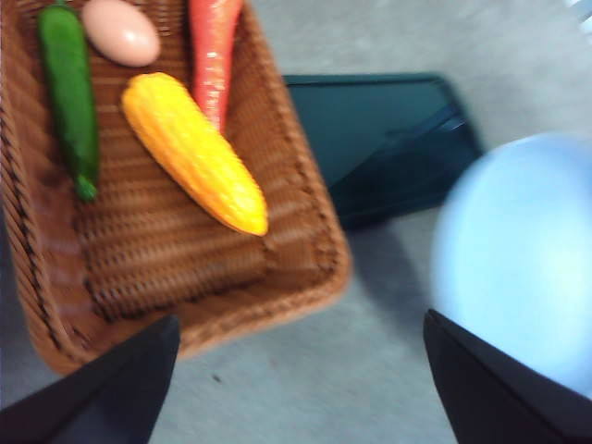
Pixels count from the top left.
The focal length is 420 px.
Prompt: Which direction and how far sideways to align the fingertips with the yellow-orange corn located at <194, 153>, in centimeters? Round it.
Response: For the yellow-orange corn located at <194, 153>: 8 cm left.

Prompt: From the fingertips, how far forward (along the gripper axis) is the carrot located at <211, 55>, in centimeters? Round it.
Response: 25 cm ahead.

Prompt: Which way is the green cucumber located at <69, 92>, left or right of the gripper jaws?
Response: Left, I think.

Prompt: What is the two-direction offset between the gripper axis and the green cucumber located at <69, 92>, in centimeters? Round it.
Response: The alignment correction needed for the green cucumber located at <69, 92> in the end effector's frame is 16 cm left and 5 cm up.

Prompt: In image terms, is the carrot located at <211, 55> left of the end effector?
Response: yes

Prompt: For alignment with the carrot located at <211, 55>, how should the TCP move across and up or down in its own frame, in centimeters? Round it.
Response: To line the gripper up with the carrot located at <211, 55> in its own frame, it should move 7 cm left and 8 cm up.

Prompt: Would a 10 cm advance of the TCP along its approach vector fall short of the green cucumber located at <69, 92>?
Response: yes

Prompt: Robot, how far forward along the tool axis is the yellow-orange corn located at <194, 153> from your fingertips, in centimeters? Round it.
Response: Close to 18 cm.

